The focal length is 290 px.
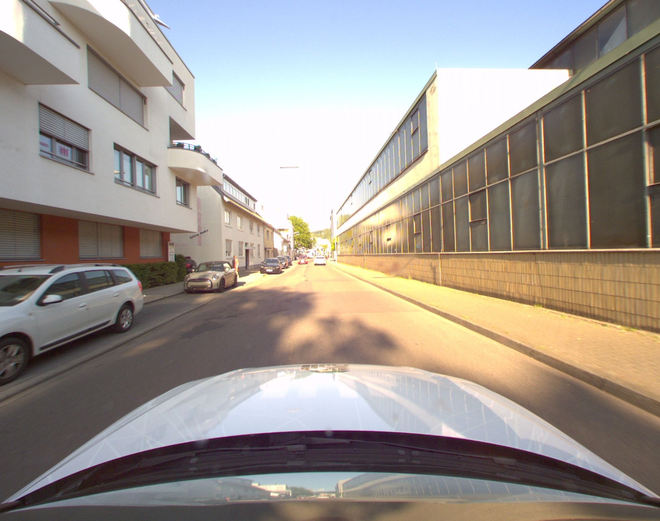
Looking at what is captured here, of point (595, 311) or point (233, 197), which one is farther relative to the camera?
point (233, 197)

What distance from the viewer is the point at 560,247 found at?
21.1ft

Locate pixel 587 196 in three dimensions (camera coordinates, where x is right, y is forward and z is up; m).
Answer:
(4.96, 5.78, 1.22)

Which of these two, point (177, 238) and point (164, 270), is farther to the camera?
point (177, 238)

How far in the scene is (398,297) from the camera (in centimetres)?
1078

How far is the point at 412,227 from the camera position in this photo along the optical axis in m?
14.9

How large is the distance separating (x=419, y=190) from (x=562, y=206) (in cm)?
770

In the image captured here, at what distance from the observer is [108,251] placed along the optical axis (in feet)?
42.2

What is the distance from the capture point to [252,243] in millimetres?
34023

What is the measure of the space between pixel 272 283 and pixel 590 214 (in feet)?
47.4

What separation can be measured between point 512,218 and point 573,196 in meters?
1.82

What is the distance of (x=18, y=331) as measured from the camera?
12.8ft

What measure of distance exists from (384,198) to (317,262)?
24103mm

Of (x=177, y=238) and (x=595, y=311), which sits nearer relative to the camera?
(x=595, y=311)

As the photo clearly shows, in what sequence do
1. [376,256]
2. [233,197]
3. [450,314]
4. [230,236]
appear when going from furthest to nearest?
1. [233,197]
2. [230,236]
3. [376,256]
4. [450,314]

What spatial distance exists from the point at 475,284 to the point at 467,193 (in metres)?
2.95

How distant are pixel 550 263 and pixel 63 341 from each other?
9.44m

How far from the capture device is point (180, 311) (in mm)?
9186

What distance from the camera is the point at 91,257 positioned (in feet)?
38.8

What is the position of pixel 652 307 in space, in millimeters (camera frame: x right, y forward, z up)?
(4984, 4700, -715)

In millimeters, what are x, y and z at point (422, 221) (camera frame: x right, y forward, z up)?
(4344, 13862, 1828)

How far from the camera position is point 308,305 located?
9.01m

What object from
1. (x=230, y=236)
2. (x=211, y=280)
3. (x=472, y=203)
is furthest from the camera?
(x=230, y=236)
